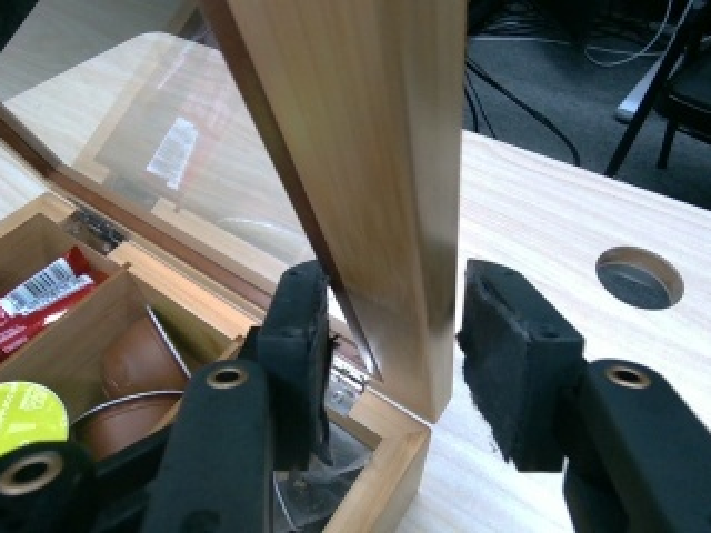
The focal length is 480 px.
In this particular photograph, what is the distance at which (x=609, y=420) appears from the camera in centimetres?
6.1

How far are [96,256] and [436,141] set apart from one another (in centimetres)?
21.1

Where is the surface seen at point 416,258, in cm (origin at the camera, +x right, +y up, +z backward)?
(1.0, 0.1, -7.8)

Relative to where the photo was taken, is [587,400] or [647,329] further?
[647,329]

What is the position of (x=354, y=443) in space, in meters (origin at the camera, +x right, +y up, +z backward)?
(0.000, -0.061, -0.166)

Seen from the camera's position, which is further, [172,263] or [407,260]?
[172,263]

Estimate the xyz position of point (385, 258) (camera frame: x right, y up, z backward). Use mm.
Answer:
(5, 1, -83)

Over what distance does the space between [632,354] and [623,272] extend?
67 mm

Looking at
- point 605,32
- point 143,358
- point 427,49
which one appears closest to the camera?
point 427,49

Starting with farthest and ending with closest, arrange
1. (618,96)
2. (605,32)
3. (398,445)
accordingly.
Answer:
(605,32), (618,96), (398,445)

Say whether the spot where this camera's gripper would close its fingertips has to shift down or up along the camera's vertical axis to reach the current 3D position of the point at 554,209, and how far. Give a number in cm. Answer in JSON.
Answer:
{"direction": "up", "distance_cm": 4.6}

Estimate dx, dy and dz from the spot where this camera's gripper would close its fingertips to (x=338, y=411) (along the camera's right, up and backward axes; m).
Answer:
(-0.014, -0.045, -0.057)

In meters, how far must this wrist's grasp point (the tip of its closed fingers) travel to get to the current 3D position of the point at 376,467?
0.073

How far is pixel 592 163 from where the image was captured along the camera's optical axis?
133.4 centimetres

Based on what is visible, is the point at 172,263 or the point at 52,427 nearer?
the point at 52,427

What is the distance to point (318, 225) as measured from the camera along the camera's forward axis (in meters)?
0.087

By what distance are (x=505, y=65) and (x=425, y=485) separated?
173.8cm

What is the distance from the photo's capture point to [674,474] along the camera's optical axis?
0.171 ft

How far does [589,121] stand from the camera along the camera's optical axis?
1.456m

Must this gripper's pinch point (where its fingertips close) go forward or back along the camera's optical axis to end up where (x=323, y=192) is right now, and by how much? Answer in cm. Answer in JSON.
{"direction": "back", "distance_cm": 3.5}

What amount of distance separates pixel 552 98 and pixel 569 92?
0.075 metres

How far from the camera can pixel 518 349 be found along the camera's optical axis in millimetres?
76

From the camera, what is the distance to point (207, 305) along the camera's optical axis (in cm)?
19.9

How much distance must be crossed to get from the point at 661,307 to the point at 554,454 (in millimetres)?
254

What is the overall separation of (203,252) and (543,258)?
0.208 metres

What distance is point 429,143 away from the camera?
0.065 meters

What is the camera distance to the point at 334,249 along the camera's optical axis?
90 mm
